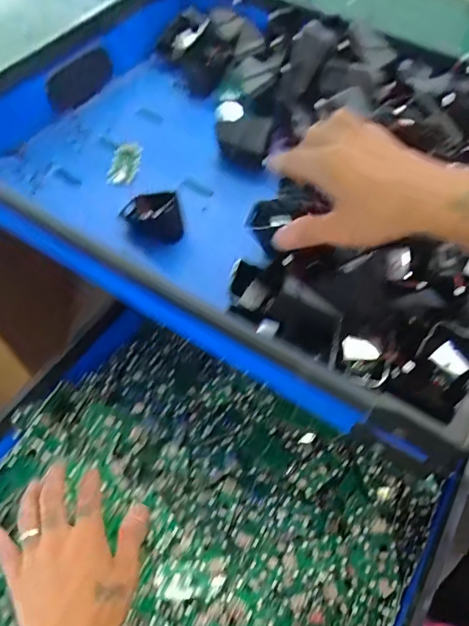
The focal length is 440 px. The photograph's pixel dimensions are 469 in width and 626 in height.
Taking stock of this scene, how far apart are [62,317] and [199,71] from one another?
57.8 centimetres

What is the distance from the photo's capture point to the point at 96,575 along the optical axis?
31.9cm

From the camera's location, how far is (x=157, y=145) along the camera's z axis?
2.024 ft

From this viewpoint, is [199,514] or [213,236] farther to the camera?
[213,236]

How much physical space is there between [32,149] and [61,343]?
52.6cm

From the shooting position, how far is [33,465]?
0.46 m

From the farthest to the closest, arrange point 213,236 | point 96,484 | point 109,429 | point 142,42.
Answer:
point 142,42, point 213,236, point 109,429, point 96,484

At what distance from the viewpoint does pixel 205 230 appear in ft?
1.79

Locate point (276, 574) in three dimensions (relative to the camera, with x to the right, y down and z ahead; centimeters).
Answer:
(4.1, 25.9, 39.2)

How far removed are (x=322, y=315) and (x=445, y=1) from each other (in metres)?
0.87

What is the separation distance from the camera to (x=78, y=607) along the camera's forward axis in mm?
296

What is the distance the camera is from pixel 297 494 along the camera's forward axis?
448 millimetres

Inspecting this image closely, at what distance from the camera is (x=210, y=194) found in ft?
1.87

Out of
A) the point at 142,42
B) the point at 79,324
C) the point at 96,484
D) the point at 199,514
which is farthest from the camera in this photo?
the point at 79,324

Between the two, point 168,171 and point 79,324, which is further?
point 79,324

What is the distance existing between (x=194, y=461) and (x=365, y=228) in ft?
0.97

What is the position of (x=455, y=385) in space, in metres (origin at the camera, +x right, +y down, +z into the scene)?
(0.178, 0.059, 0.337)

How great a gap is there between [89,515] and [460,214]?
0.36 m

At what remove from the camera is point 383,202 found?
0.33 metres

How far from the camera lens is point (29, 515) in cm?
36.4

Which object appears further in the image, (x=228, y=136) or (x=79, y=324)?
(x=79, y=324)

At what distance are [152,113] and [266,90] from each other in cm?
14.9

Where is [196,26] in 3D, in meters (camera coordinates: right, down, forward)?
(-0.046, -0.374, 0.710)
